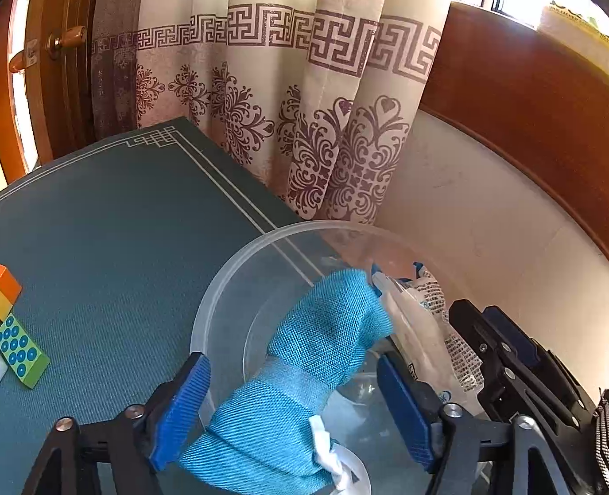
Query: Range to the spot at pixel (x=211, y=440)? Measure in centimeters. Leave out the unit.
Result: 7.5
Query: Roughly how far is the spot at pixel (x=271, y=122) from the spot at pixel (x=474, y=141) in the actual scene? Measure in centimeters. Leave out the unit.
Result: 20.2
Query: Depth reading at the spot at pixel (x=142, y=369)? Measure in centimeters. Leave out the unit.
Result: 14.1
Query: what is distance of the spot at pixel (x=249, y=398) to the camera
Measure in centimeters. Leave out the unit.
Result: 8.8
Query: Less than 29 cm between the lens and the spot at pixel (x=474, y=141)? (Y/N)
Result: Y
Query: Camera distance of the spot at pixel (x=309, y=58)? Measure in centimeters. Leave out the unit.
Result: 18.6
